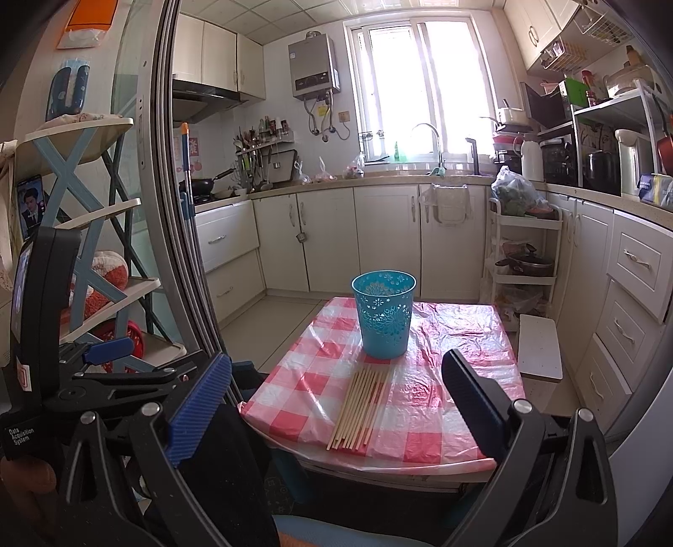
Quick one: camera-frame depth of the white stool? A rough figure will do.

65 centimeters

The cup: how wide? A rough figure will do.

11 centimeters

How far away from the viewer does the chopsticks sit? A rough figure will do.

41 centimeters

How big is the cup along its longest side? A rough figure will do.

19 centimeters

